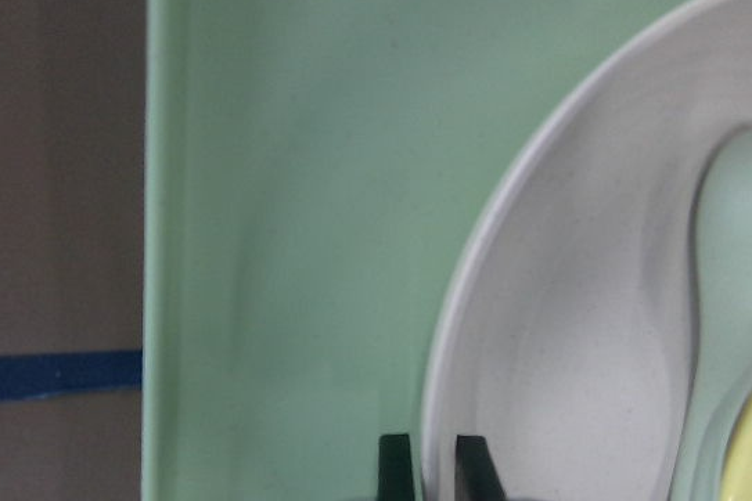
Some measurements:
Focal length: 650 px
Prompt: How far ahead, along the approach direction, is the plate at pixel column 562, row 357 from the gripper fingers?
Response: Approx. 3.1cm

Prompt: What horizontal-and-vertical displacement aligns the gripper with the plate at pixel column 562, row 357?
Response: Right 3.8cm, up 2.3cm

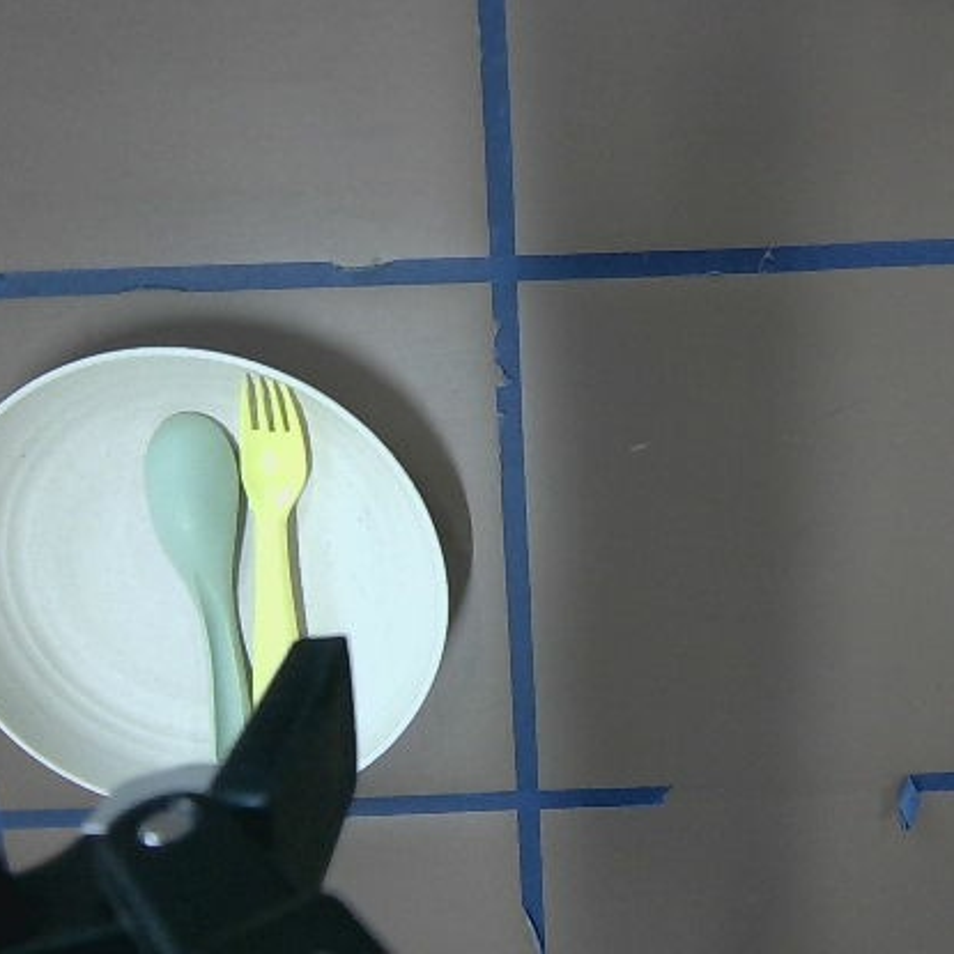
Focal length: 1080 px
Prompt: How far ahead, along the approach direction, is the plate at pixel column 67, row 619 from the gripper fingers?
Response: Approx. 26.3cm

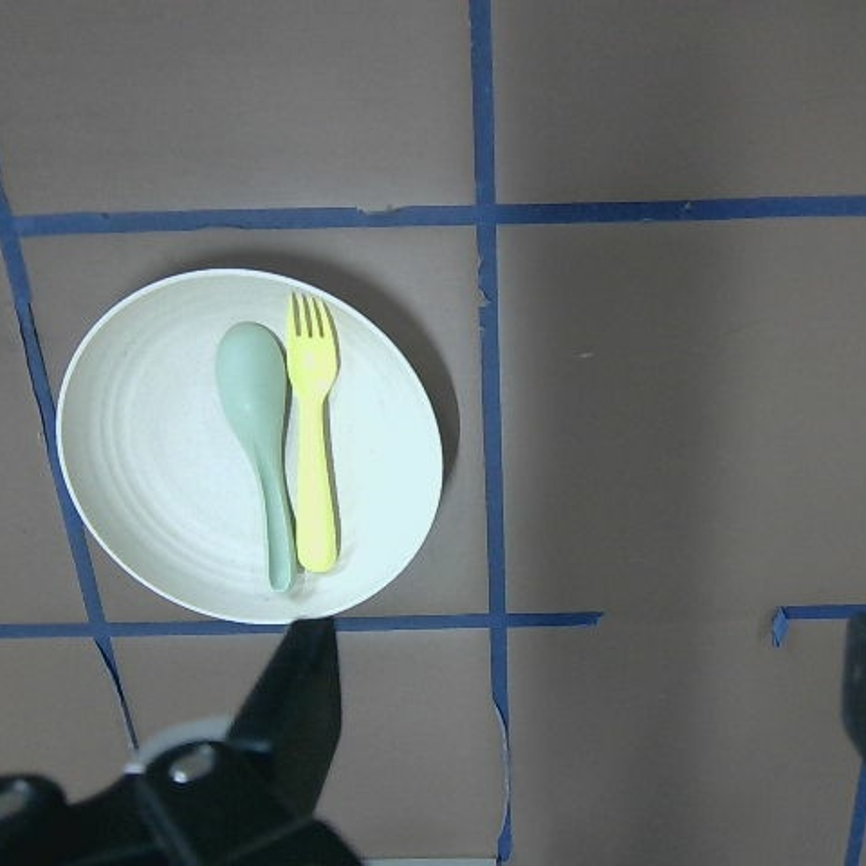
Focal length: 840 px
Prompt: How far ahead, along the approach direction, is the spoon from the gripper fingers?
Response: Approx. 28.1cm

